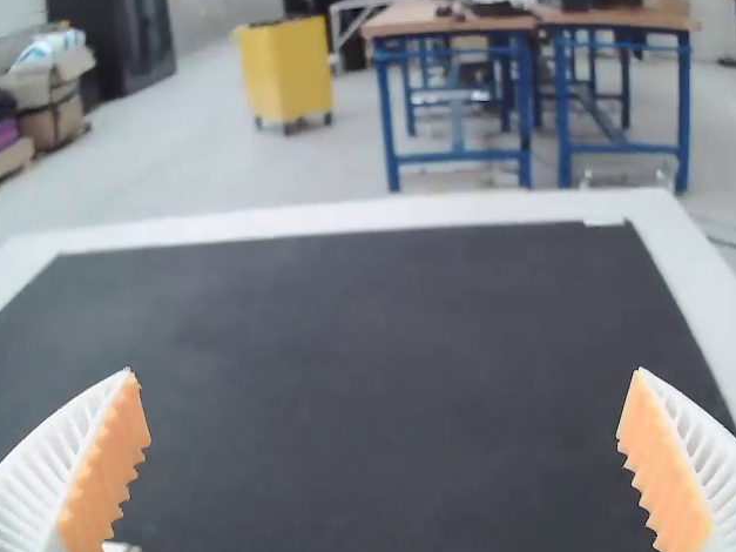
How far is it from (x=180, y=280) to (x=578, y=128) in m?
3.506

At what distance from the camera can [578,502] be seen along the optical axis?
1.501ft

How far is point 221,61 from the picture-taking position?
25.307ft

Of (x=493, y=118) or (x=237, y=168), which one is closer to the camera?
(x=237, y=168)

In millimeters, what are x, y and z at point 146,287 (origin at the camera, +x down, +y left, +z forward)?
(15, 332, 921)

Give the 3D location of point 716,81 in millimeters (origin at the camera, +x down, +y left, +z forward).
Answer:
(-2068, -3639, 5535)

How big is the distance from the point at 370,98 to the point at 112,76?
3.190 meters

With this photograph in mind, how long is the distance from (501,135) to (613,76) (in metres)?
2.011

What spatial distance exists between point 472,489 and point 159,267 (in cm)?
67.3

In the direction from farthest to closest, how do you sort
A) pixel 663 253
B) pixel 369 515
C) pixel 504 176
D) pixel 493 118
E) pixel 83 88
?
pixel 83 88 > pixel 493 118 > pixel 504 176 > pixel 663 253 > pixel 369 515

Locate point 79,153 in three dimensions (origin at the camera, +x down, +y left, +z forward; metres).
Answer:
(-1.124, 2.615, 5.215)

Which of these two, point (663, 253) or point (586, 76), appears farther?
point (586, 76)

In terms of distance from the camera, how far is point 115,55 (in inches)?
249.48

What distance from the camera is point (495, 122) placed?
13.935 feet

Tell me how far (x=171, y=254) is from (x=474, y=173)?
262.1 centimetres

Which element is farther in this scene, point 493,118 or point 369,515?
point 493,118

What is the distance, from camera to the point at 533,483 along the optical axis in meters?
0.486

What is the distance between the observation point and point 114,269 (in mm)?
1005

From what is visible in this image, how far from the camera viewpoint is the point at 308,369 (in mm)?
680

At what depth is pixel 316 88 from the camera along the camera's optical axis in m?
4.508

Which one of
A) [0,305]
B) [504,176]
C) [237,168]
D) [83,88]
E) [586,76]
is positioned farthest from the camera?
[83,88]

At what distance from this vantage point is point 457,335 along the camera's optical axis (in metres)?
0.707

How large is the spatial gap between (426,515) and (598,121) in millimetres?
3470
